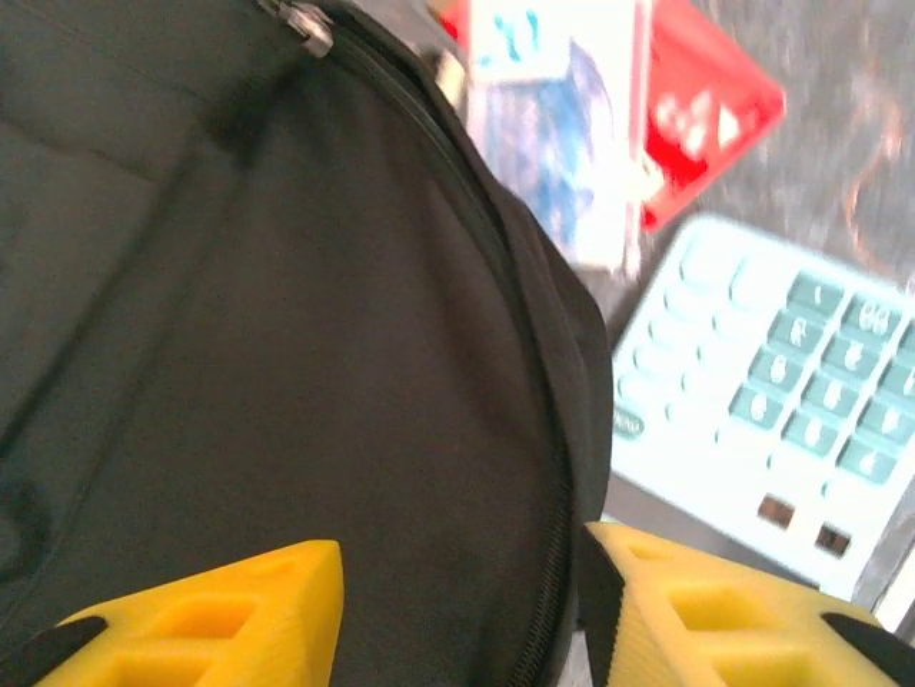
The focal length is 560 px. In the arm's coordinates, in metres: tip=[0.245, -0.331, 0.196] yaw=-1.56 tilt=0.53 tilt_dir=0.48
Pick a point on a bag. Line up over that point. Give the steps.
Bag: at (290, 325)
Where the gripper would land: (557, 425)
Offset right in the picture ≈ -0.097 m
Offset up in the picture ≈ 0.046 m
Picture right, in the arm's axes = (cos(yaw), sin(yaw)) = (cos(-1.56), sin(-1.56)) = (0.011, -1.000)
Picture up, in the arm's axes = (-sin(yaw), cos(yaw)) = (1.000, 0.011)
Move = offset right × picture right + offset up × picture up = -0.097 × (0.011, -1.000) + 0.046 × (1.000, 0.011) = (0.045, 0.098) m
Goal = tip + move = (0.245, -0.331) + (0.045, 0.098) = (0.290, -0.233) m
Distance to move = √(0.045² + 0.098²) = 0.108 m
Lined up already (within 0.02 m)? 0.108 ≥ 0.02, so no
